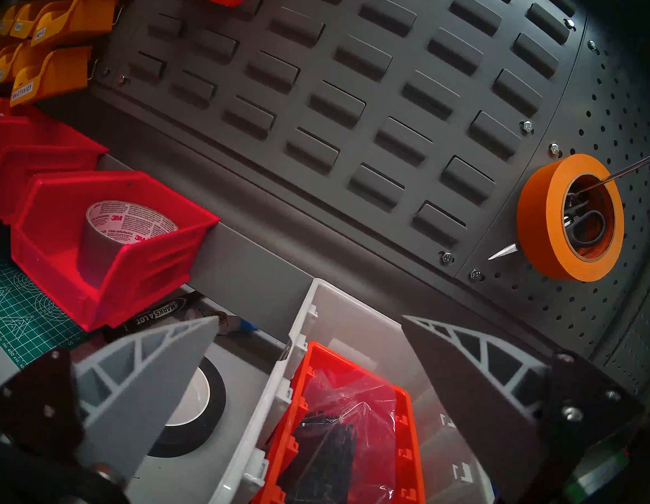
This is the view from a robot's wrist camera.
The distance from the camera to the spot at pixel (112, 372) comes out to 2.4 in.
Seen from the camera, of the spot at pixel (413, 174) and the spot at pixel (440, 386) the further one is the spot at pixel (413, 174).
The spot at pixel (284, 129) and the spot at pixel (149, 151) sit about 6.6 in from each other.
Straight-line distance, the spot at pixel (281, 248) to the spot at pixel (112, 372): 9.4 in.
